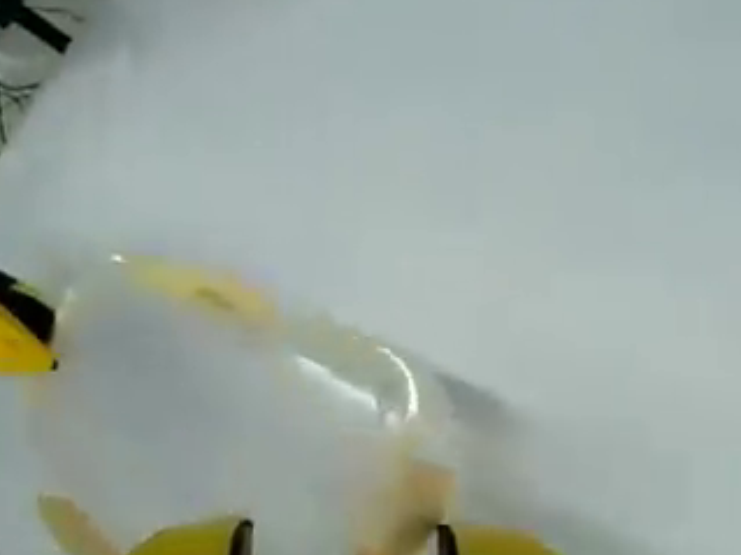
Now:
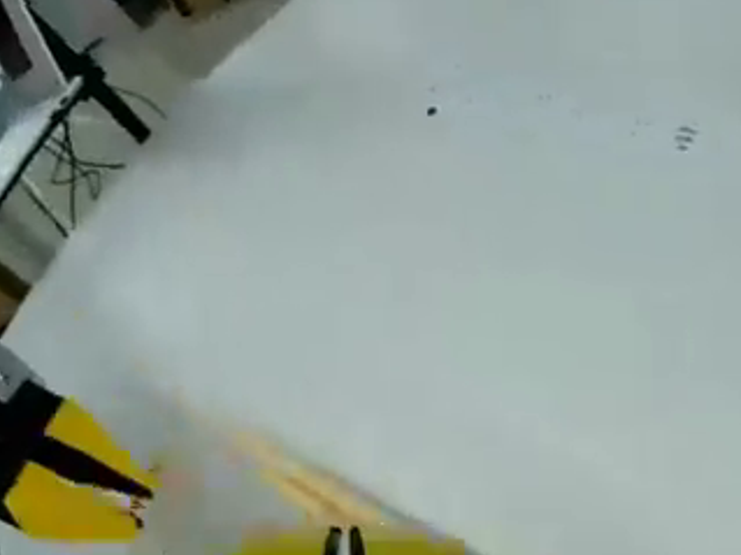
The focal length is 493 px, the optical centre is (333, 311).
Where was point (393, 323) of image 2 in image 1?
[322, 144]
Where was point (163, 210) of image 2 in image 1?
[91, 103]
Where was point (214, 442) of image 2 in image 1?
[154, 304]
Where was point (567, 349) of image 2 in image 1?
[512, 138]
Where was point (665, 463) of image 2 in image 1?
[642, 246]
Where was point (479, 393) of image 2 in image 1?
[421, 194]
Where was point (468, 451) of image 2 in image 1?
[415, 256]
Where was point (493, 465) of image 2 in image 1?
[445, 266]
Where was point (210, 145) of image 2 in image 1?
[132, 33]
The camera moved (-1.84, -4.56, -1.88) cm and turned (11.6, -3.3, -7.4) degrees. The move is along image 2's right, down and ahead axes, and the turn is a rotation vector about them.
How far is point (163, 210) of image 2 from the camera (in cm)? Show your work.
Same point in image 1: (91, 103)
Lens distortion: too large to triangulate
Depth by eye ≈ 53.9 cm
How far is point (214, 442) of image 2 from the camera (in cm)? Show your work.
Same point in image 1: (154, 304)
Lens distortion: too large to triangulate
Depth by eye ≈ 31.8 cm
